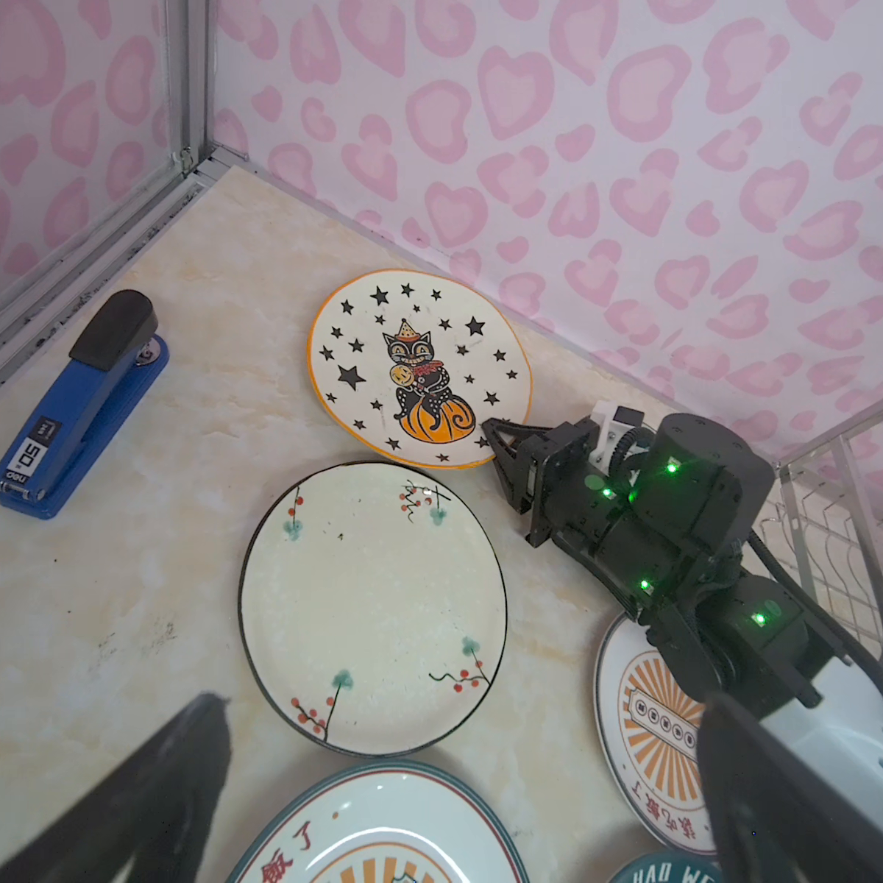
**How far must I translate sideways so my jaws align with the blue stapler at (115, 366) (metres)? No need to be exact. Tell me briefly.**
0.23m left, more or less.

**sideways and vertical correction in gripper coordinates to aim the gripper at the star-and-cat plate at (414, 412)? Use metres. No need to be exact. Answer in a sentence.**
The gripper should go 0.04m left and 0.10m down.

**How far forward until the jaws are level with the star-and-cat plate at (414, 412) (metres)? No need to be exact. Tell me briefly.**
Approx. 0.37m.

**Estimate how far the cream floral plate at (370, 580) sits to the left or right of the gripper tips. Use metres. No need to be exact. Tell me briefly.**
Best guess: 0.06m left.

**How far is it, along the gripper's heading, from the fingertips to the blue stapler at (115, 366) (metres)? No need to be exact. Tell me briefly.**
0.26m or so.

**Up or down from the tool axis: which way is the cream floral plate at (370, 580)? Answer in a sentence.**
Move down.

